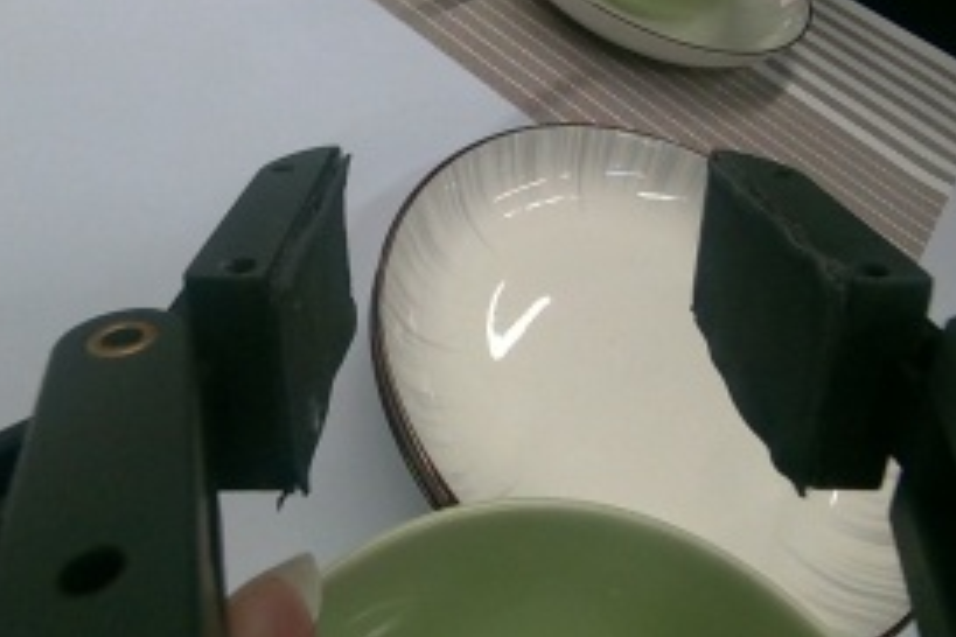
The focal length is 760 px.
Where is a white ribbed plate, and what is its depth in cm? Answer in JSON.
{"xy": [576, 327], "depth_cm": 25.7}
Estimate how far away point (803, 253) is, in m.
0.080
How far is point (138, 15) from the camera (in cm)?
31.6
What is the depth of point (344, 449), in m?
0.218
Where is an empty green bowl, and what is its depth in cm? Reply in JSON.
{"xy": [576, 572], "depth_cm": 13.3}
